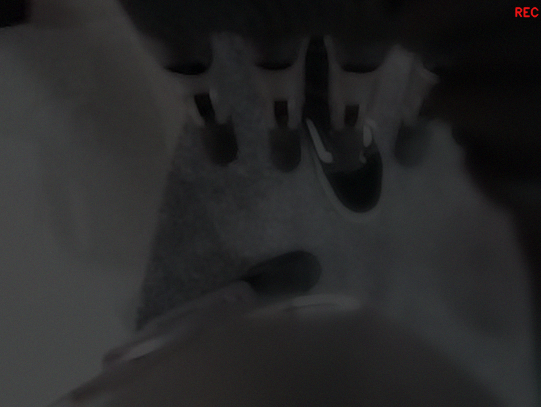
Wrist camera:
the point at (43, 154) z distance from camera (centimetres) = 67
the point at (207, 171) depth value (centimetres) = 67
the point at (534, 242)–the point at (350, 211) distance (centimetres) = 57
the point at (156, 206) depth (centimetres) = 66
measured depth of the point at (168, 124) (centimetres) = 68
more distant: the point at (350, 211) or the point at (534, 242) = point at (350, 211)
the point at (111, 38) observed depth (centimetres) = 70
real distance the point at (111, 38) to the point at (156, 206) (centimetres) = 25
